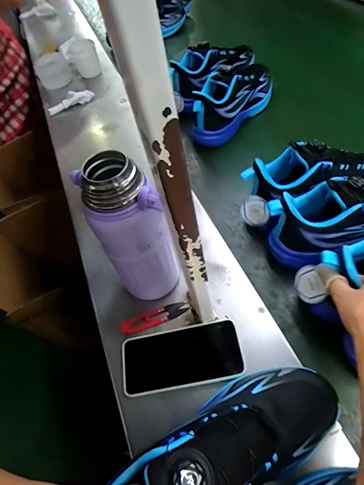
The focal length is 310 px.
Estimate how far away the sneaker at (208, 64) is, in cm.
76.0
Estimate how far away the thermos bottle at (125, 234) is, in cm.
40.6
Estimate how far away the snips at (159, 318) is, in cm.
46.4
